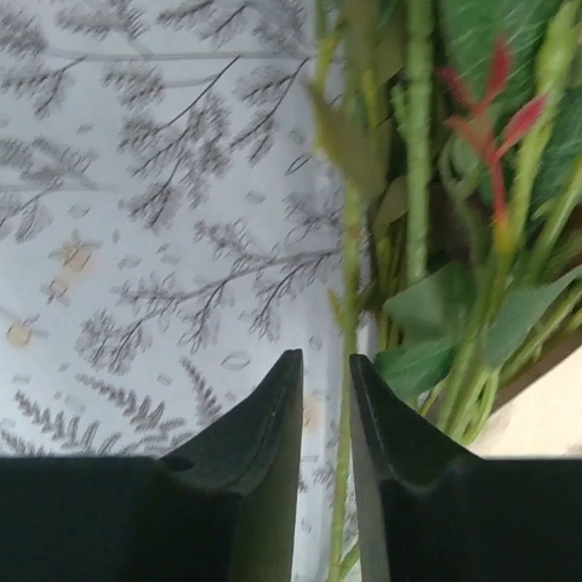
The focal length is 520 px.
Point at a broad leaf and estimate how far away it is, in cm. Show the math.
Pixel: (414, 366)
Opposite edges: (409, 343), (431, 387)
Apparent span = sqrt((431 - 409)^2 + (387 - 343)^2) = 49 px
Physical span: about 1.4 cm
Depth = focal length * physical span / apparent span = 520 * 1.4 / 49 = 14.9 cm
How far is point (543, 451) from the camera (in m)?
0.171
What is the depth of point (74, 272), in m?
0.183
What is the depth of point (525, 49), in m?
0.101
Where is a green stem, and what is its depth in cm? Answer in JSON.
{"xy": [417, 166], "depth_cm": 12.9}
